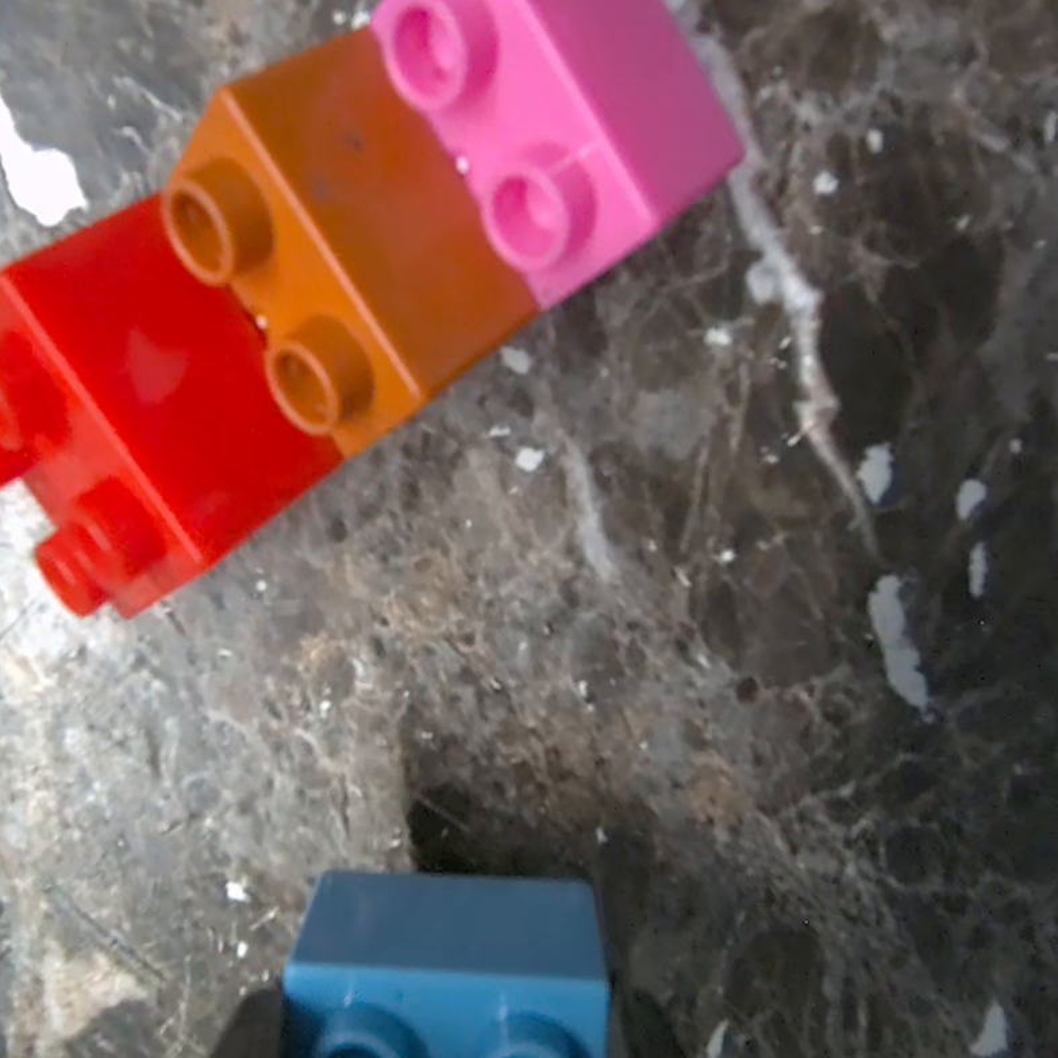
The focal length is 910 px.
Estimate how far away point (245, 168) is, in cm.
8.2
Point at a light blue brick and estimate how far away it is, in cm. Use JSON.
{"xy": [446, 977], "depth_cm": 8.8}
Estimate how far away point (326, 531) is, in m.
0.122
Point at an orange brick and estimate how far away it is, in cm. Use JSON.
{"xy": [320, 211], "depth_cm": 8.1}
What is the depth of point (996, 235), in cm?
11.6
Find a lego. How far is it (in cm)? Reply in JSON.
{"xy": [537, 47], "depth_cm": 7.9}
